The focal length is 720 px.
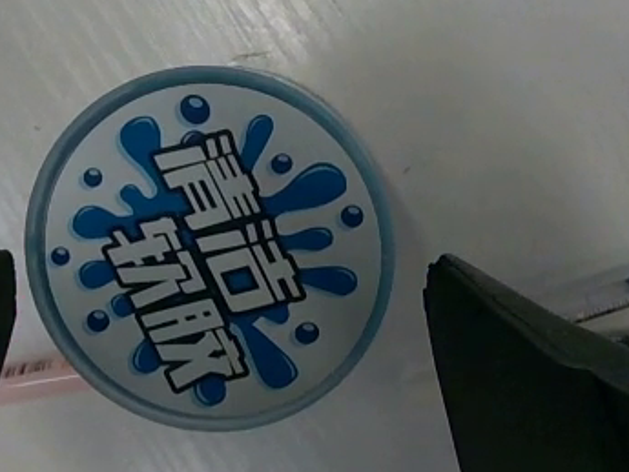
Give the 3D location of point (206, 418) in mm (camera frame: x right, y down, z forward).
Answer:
(-19, 32, 126)

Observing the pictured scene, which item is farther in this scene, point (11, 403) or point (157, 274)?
point (11, 403)

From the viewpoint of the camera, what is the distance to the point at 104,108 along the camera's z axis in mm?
117

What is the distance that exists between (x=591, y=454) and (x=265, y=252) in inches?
2.27

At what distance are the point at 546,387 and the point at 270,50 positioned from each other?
0.114 metres

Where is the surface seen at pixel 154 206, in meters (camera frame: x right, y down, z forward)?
(-0.027, -0.005, 0.119)

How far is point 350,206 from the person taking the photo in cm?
11.8

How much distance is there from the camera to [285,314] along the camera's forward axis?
0.122 meters

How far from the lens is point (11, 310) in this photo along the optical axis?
147 mm

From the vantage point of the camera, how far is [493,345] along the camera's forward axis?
4.48 inches

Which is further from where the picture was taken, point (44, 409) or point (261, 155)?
point (44, 409)

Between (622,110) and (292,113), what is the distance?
0.103 meters

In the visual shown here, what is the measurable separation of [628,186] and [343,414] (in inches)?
3.70

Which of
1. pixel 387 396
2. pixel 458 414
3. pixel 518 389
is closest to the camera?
pixel 518 389

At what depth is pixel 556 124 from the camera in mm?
182

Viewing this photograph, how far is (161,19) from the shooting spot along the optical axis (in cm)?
17.8

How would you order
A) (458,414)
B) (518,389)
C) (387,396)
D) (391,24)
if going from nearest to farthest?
1. (518,389)
2. (458,414)
3. (391,24)
4. (387,396)

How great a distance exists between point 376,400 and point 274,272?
3.50 inches

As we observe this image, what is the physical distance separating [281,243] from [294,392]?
2.6cm

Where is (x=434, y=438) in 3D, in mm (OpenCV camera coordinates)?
(32, 54, 200)

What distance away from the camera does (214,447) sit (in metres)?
0.202

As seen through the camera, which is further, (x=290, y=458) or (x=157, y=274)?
(x=290, y=458)

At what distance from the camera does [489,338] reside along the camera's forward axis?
0.380 ft
